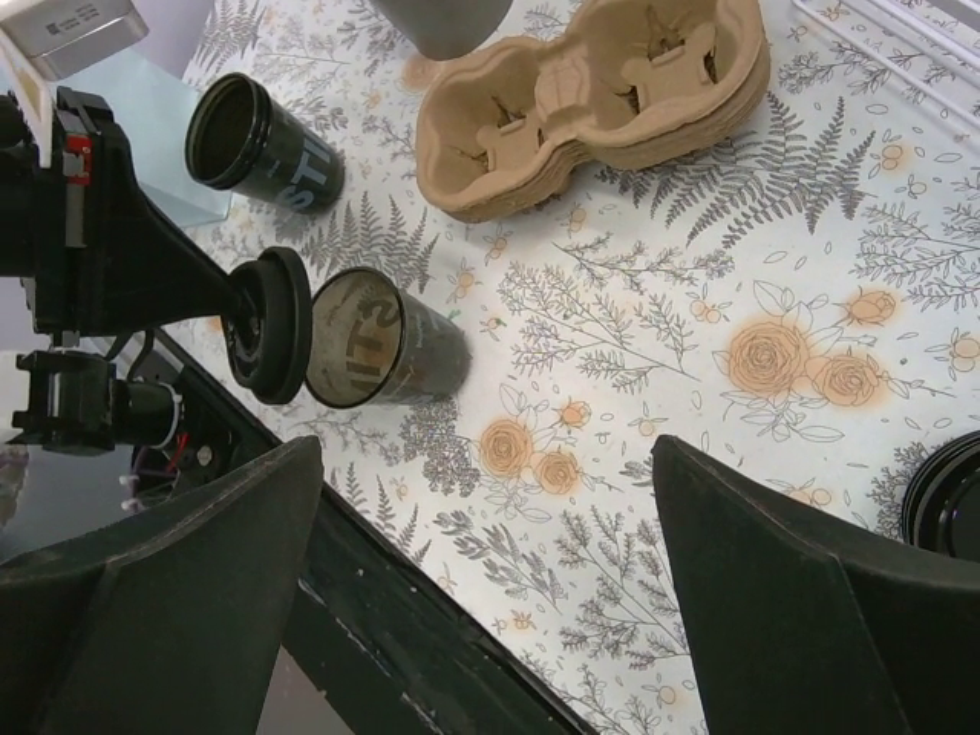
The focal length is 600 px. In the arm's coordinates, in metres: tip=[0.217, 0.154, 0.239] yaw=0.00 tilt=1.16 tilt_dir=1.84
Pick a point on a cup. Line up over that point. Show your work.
Cup: at (375, 343)
Going straight down, the gripper lands at: (697, 480)
Gap right in the image ≈ -0.191 m
Gap up in the image ≈ 0.090 m
Image right, in the arm's axes = (cos(yaw), sin(yaw)) = (cos(0.00), sin(0.00)) = (1.000, 0.000)
Image up, in the arm's axes = (-sin(yaw), cos(yaw)) = (0.000, 1.000)
Move = gap right · image right + gap up · image up = -0.191 · (1.000, 0.000) + 0.090 · (0.000, 1.000) = (-0.191, 0.090) m
Target = tip + move = (0.217, 0.154) + (-0.191, 0.090) = (0.026, 0.244) m
Distance to move = √((-0.191)² + 0.090²) = 0.211 m
Lined up to begin with (within 0.02 m)? 0.211 ≥ 0.02, so no
